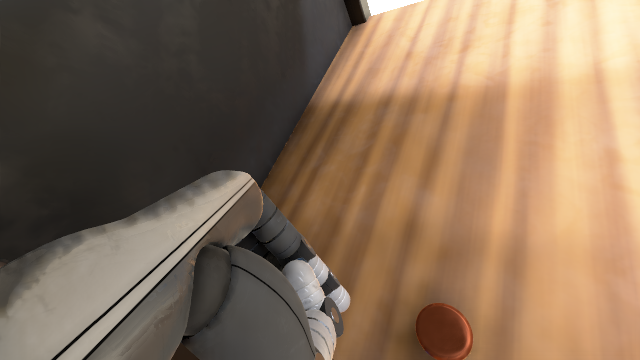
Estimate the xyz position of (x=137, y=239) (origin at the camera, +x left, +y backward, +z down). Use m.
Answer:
(0.056, -0.080, 0.018)

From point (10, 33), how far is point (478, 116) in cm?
45.9

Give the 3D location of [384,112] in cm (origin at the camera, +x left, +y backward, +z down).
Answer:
(-10.1, -41.0, -10.6)

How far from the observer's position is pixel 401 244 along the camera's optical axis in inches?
10.89

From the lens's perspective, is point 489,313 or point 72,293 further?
point 489,313

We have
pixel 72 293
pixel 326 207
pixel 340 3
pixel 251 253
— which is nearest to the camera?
pixel 72 293

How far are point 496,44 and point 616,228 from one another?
30.4cm

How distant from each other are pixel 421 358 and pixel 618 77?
0.357 m

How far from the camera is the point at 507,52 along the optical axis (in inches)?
14.68

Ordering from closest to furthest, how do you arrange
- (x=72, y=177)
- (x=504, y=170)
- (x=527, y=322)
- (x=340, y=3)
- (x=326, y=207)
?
(x=527, y=322) → (x=72, y=177) → (x=504, y=170) → (x=326, y=207) → (x=340, y=3)

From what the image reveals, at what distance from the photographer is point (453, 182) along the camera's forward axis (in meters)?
0.292

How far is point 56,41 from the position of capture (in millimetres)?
224

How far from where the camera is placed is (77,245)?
7.0 centimetres

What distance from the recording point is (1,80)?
201 mm

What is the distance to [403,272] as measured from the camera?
10.22 inches

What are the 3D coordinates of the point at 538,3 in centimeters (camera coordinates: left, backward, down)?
(-33.8, -40.5, -27.3)

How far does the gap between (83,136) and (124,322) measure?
0.259 meters

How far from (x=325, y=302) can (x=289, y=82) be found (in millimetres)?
402

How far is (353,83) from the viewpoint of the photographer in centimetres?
49.6

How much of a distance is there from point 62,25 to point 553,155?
47.2cm

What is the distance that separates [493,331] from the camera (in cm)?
20.5

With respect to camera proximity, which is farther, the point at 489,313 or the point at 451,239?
the point at 451,239

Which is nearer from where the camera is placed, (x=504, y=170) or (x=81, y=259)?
(x=81, y=259)
